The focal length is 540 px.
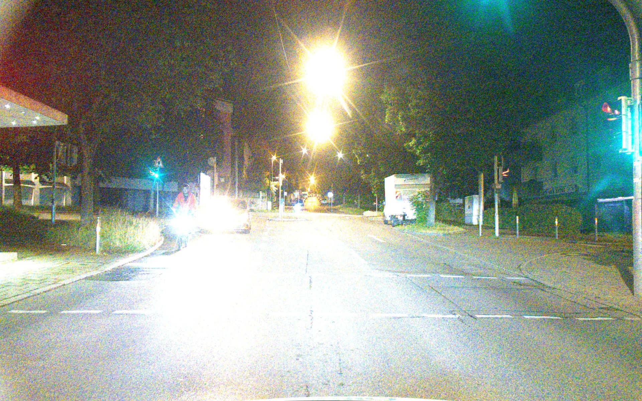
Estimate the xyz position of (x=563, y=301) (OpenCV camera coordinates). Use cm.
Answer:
(380, 159, 862)

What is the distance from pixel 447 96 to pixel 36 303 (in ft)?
67.8

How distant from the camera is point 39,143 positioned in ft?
120

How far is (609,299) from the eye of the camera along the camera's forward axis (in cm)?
875

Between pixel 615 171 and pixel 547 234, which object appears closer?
pixel 547 234

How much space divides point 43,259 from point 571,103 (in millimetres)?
35632

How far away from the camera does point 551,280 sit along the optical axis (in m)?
10.9

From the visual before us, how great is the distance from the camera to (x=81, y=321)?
22.2 feet

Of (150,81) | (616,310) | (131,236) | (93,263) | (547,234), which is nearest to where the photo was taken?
(616,310)

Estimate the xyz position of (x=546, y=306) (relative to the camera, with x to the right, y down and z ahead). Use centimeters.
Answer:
(335, 159, 823)

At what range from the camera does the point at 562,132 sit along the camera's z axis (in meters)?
40.6

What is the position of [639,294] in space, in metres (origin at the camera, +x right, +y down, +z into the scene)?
(5.16, 1.54, 8.89)

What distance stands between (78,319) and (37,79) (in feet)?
41.6

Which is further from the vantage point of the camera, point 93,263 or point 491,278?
point 93,263

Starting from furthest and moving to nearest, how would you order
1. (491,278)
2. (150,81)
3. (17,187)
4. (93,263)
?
1. (17,187)
2. (150,81)
3. (93,263)
4. (491,278)

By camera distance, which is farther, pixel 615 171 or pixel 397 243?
pixel 615 171

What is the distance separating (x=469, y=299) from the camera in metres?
8.59

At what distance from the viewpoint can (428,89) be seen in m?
25.7

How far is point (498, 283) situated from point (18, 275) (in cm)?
905

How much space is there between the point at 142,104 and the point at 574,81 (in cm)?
3246

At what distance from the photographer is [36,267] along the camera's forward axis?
1120cm

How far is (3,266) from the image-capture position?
1119 centimetres

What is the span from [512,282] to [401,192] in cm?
2103
